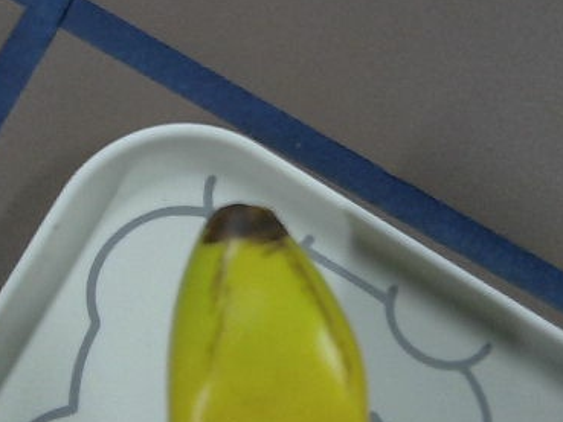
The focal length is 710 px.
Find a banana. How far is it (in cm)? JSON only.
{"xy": [269, 418], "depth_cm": 11.5}
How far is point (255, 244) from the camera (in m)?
0.127
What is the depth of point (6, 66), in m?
0.181
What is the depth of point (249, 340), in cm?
11.8
